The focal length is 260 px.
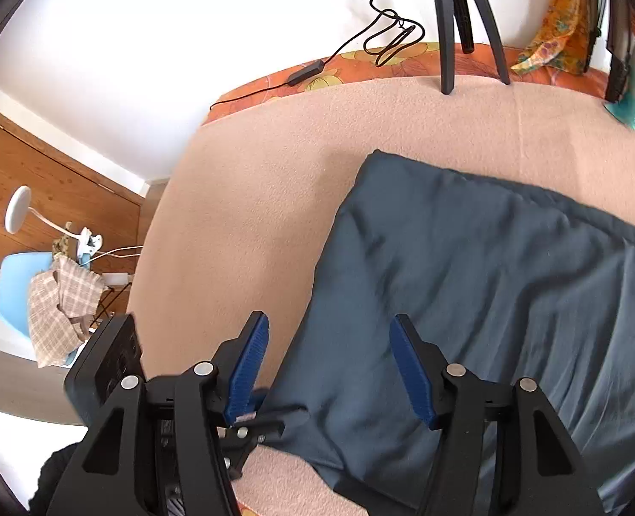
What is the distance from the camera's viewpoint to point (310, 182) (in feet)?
0.85

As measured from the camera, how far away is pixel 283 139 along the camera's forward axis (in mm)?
307

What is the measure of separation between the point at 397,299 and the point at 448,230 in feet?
0.21

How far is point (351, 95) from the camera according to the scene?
10.81 inches

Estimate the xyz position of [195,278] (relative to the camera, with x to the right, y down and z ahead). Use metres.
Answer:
(-0.154, 0.026, 0.307)

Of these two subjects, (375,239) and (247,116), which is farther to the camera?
(247,116)

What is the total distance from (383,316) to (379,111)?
8.32 inches

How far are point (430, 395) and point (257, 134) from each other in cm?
37.0

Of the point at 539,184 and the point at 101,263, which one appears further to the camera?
the point at 101,263

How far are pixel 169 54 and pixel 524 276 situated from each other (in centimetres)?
64.9

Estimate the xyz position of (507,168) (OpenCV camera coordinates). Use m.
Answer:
(0.159, -0.074, 0.168)

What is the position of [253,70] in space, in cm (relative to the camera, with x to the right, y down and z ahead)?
(-12.3, -34.8, 38.9)

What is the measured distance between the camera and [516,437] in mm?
42

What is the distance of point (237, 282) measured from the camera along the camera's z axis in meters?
0.27

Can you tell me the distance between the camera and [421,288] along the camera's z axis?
0.18 meters

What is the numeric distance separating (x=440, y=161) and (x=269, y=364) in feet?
0.78

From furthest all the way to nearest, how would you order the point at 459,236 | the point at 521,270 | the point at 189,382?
the point at 459,236, the point at 521,270, the point at 189,382

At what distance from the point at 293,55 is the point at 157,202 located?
48.92 inches

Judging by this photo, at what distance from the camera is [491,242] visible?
0.16m

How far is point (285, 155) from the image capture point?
11.53 inches

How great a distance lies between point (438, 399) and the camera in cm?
6.3

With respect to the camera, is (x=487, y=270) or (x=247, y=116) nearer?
(x=487, y=270)

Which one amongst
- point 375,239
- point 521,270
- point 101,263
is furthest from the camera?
point 101,263
